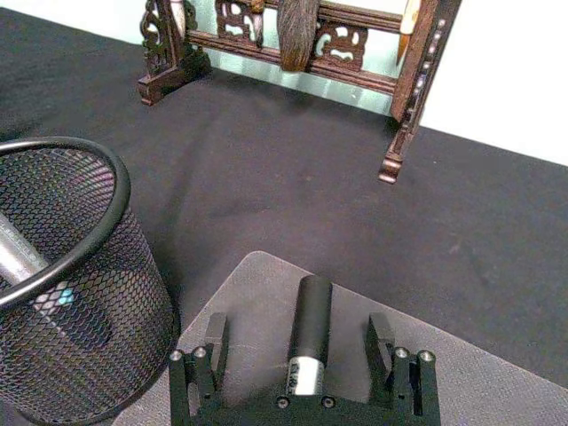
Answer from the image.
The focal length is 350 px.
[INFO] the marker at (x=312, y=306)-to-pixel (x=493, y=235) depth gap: 0.06 meters.
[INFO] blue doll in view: No.
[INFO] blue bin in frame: No.
